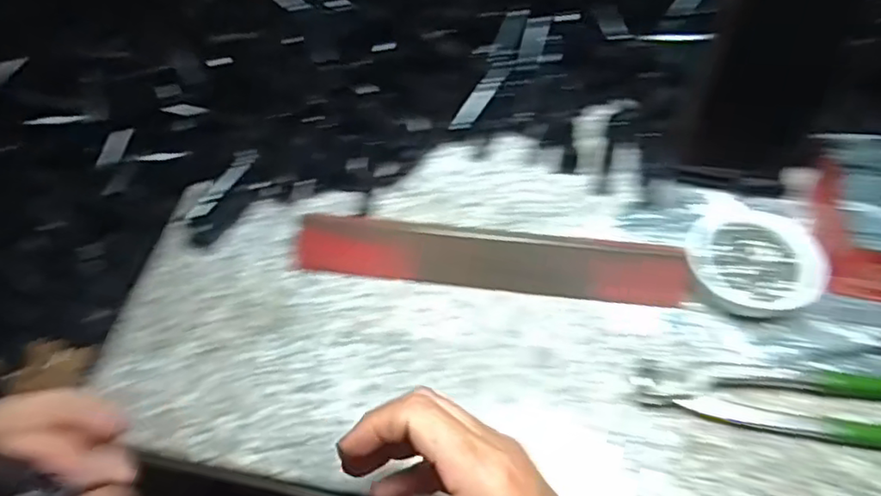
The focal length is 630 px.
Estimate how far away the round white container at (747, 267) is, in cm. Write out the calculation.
Endpoints: (685, 258), (828, 259)
Real size ≈ 9.3 cm
Apparent size = √((828 - 685)² + (259 - 258)²) = 143 px
Depth = focal length × real size / apparent size = 630 × 9.3 / 143 = 41.0 cm
